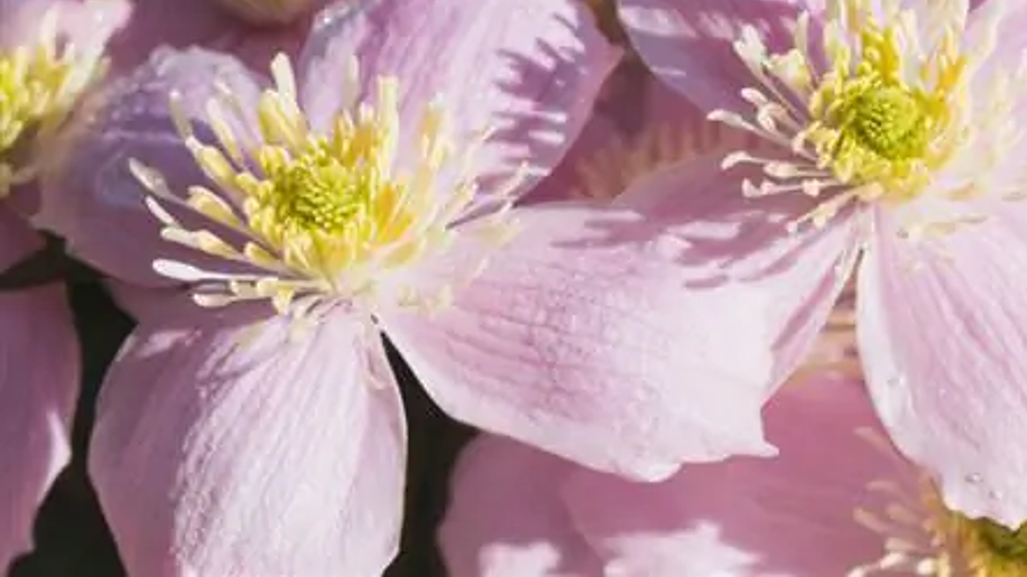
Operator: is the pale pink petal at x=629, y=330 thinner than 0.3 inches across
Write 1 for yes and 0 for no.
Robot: 0
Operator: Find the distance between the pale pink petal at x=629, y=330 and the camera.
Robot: Around 8.8 inches.
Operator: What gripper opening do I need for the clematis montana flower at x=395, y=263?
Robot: Around 1.8 inches.
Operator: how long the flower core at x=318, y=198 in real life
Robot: Around 0.9 inches.
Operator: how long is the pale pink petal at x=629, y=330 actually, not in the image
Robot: Around 1.2 inches.
